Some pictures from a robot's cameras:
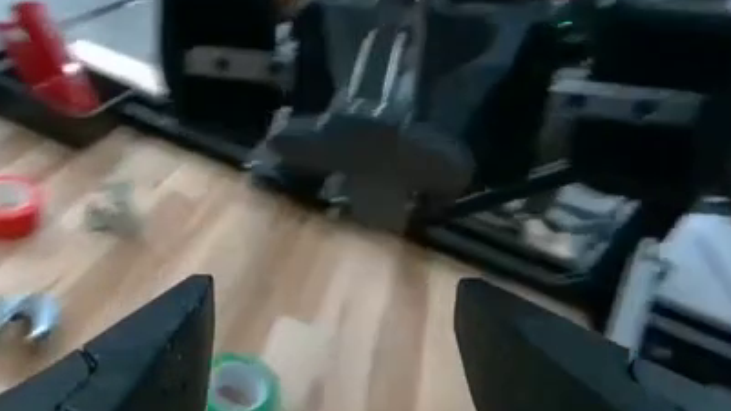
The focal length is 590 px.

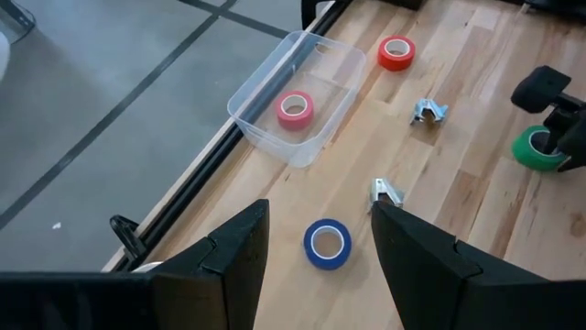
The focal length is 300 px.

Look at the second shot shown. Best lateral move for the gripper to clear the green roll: left.
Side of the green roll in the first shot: left.
